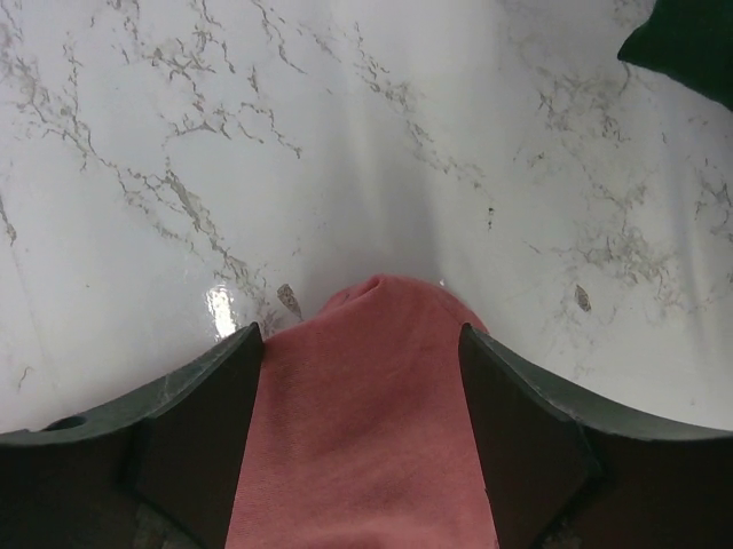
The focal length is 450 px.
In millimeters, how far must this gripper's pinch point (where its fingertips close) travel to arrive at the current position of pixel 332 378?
22

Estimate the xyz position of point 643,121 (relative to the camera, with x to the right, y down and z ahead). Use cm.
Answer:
(11.7, -6.5, 18.6)

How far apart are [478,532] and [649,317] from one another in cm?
11.9

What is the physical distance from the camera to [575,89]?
18.4 cm

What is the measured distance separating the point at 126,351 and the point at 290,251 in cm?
8.6

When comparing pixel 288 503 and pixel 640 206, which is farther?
pixel 640 206

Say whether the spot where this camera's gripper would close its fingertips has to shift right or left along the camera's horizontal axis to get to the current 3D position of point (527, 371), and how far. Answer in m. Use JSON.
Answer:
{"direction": "right", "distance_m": 0.040}

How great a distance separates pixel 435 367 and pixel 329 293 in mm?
57

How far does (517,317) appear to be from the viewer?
0.196 metres

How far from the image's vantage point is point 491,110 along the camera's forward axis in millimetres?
185

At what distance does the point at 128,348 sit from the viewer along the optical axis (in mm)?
196

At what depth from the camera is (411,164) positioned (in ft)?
0.615

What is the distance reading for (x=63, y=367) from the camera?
19.7 centimetres

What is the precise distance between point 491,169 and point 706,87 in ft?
0.278

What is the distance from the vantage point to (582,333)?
198mm

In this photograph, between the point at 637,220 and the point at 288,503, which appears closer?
the point at 288,503

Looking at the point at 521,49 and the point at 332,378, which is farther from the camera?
the point at 521,49

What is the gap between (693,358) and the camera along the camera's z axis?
20.0 centimetres

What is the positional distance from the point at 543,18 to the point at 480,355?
5.67 inches

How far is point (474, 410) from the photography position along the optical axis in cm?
13.3

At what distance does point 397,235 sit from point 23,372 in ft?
0.581

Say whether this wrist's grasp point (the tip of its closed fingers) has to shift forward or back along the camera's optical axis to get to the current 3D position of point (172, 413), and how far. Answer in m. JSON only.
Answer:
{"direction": "back", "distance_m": 0.066}

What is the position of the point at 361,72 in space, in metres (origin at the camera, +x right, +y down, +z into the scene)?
(-0.001, -0.083, 0.182)

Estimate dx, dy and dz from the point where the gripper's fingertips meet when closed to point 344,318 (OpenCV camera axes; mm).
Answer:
(-5, -6, 10)

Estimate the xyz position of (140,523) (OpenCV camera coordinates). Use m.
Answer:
(-0.036, 0.040, 0.072)
